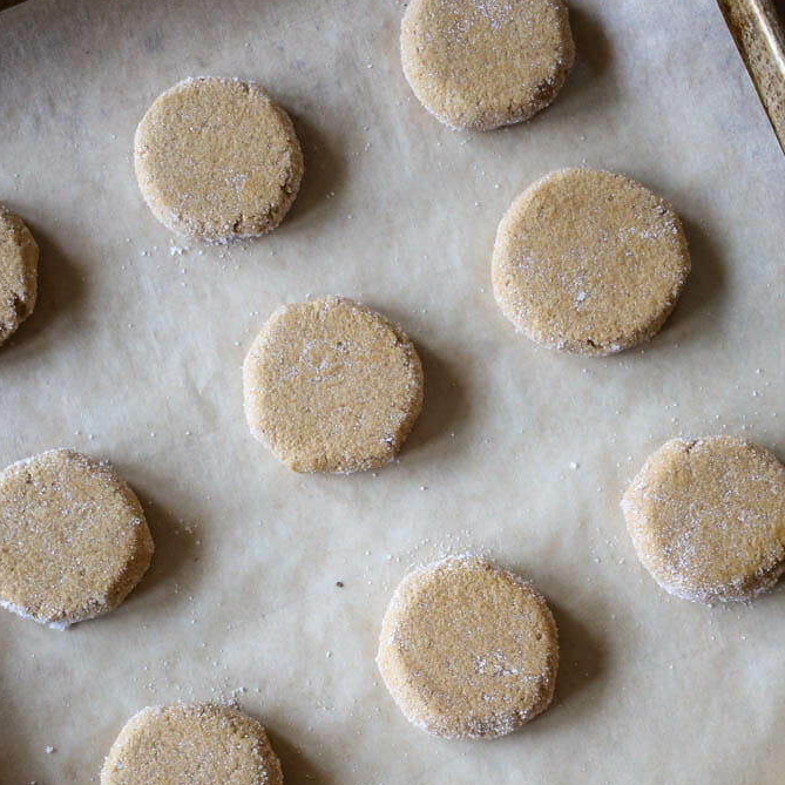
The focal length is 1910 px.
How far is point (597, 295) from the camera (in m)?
0.57
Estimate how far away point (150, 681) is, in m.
0.56
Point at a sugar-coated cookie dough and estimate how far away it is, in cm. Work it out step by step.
Position in the image: (589, 261)
Edges: (492, 263), (689, 261)
Apparent size = sqrt((689 - 492)^2 + (263 - 261)^2) = 197 px
Physical size ≈ 5.9 cm
Depth = focal length * physical size / apparent size = 1910 * 5.9 / 197 = 57.2 cm
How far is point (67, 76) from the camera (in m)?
0.57
